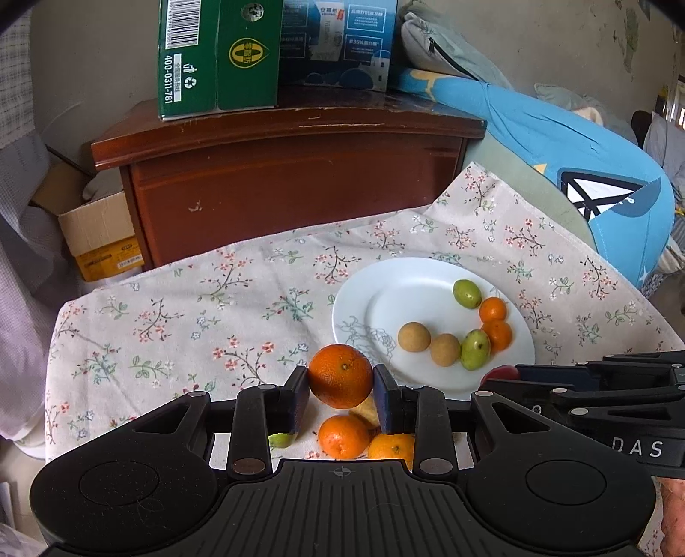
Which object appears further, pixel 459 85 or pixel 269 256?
pixel 459 85

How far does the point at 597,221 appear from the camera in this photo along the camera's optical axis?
0.282m

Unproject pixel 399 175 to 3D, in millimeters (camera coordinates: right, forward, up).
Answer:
(77, 411, 164)

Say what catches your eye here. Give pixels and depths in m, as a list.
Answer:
- loose fruit (343, 436): 0.197 m
- orange (341, 376): 0.142 m
- floral tablecloth (180, 309): 0.297 m

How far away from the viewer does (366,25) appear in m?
0.404

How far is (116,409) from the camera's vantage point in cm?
20.6

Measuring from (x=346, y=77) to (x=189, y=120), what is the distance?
36.2 centimetres

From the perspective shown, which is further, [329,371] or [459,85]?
[459,85]

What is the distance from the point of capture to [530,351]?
10.95 inches

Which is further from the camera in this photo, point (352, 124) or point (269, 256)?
point (269, 256)

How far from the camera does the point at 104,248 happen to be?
1.295 feet

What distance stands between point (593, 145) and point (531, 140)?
3.67 inches

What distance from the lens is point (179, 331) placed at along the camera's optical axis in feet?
0.907

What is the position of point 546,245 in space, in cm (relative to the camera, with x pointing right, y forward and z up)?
(26.7, 35.5, 6.6)

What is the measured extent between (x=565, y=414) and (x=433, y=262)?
283 mm

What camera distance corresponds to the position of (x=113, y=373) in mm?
230

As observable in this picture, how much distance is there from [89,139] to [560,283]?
90.2cm

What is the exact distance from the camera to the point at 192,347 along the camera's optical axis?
0.267 meters
